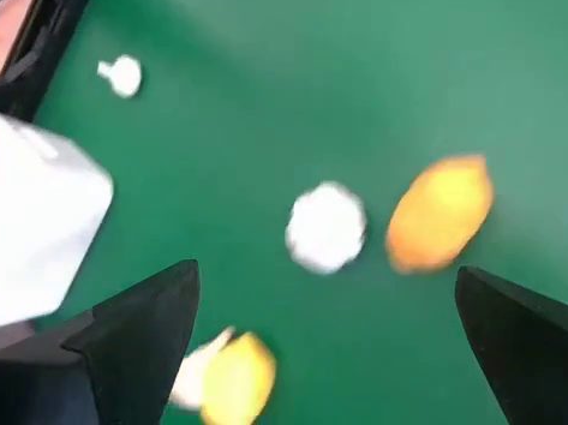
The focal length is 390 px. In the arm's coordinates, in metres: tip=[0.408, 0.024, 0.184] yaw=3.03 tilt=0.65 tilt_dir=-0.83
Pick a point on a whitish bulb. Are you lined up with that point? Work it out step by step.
Whitish bulb: pixel (327, 222)
Spot straight below the gripper: (429, 252)
Offset right in the image ~ -0.067 m
Offset up in the image ~ 0.019 m
Image right, in the arm's axes = (cos(yaw), sin(yaw)) = (cos(3.03), sin(3.03)) = (-0.994, 0.111)
Image up, in the arm's axes = (-sin(yaw), cos(yaw)) = (-0.111, -0.994)
Move = offset right * image right + offset up * image up = -0.067 * (-0.994, 0.111) + 0.019 * (-0.111, -0.994) = (0.064, -0.026) m
Goal = tip + move = (0.408, 0.024) + (0.064, -0.026) = (0.472, -0.002) m
Distance to move = sqrt(0.064**2 + (-0.026)**2) = 0.069 m
Lined up (within 0.02 m)? 0.069 >= 0.02, so no
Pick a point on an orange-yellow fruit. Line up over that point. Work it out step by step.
Orange-yellow fruit: pixel (442, 210)
Spot straight below the gripper: (429, 252)
Offset right in the image ~ 0.008 m
Offset up in the image ~ 0.025 m
Image right, in the arm's axes = (cos(yaw), sin(yaw)) = (cos(3.03), sin(3.03)) = (-0.994, 0.111)
Image up, in the arm's axes = (-sin(yaw), cos(yaw)) = (-0.111, -0.994)
Move = offset right * image right + offset up * image up = 0.008 * (-0.994, 0.111) + 0.025 * (-0.111, -0.994) = (-0.011, -0.024) m
Goal = tip + move = (0.408, 0.024) + (-0.011, -0.024) = (0.397, 0.000) m
Distance to move = sqrt((-0.011)**2 + (-0.024)**2) = 0.026 m
Already lined up (within 0.02 m)? 0.026 >= 0.02, so no
